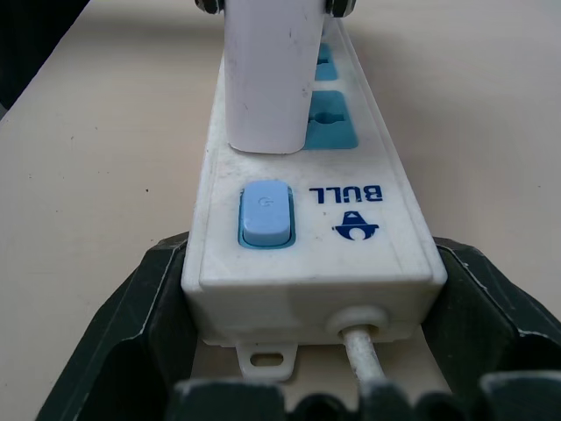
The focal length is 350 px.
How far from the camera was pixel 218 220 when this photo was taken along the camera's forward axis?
8.0 cm

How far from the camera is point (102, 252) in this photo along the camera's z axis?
4.45 inches

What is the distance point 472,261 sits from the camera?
0.233 ft

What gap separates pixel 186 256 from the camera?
7.4 cm

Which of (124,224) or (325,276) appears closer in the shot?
(325,276)

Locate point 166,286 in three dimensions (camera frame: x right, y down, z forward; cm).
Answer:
(-2.1, 1.5, 6.8)

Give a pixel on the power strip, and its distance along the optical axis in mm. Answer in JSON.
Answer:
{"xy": [307, 220], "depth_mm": 80}

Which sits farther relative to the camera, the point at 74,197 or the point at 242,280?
the point at 74,197

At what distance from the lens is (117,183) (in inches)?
5.26

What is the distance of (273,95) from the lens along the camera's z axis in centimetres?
8.5

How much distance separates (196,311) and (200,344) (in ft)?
0.09

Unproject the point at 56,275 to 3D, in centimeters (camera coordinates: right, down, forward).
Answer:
(-6.8, 2.0, 10.6)

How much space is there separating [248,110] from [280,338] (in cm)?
5.7

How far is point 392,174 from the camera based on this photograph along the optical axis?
90 millimetres

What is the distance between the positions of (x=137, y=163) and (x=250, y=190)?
80 millimetres

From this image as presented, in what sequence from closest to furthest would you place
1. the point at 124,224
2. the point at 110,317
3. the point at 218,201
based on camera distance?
the point at 110,317
the point at 218,201
the point at 124,224

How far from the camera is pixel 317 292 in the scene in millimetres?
71

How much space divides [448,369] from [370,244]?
3.1cm
